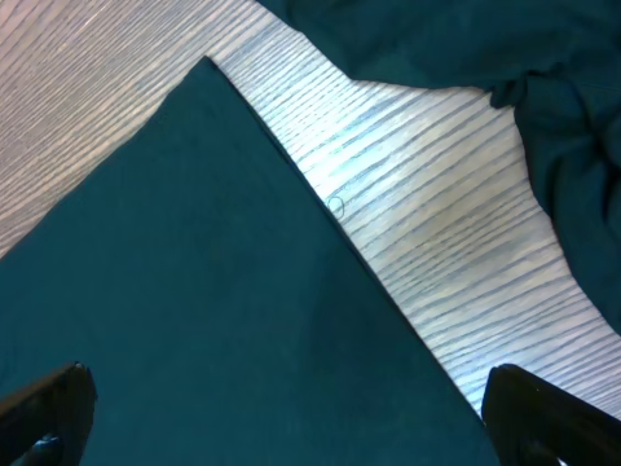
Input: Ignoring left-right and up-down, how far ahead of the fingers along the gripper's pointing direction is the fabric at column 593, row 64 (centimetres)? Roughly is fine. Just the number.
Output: 16
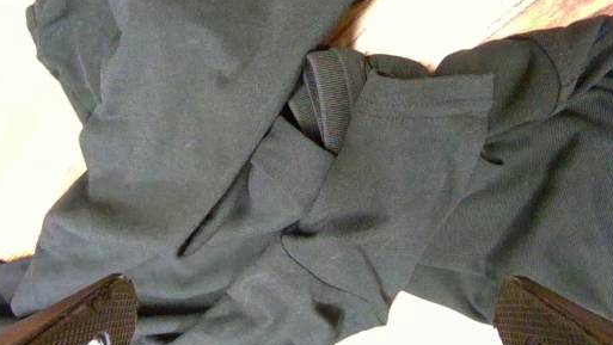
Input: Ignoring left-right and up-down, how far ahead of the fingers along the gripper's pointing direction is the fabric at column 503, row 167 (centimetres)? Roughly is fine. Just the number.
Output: 12
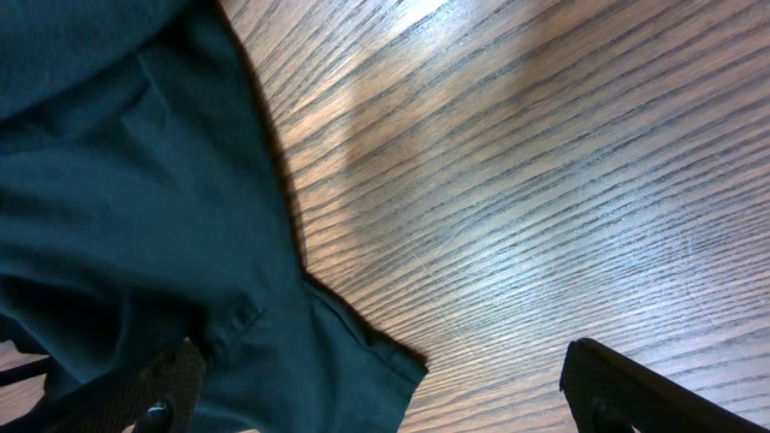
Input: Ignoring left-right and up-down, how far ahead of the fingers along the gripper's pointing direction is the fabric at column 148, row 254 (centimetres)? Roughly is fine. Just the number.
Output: 10
